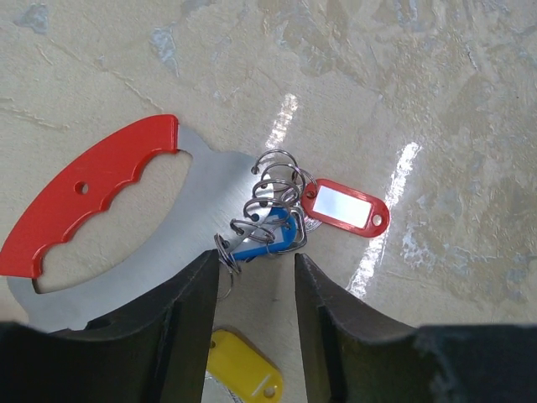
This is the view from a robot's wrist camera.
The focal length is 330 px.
**Judging by the image, how wide do you think the red-tagged key near (336, 205) is? (Unit: inches)**
0.8

**Could you tell me how long the red-tagged key near (336, 205) is in the real world? (Unit: inches)**
1.9

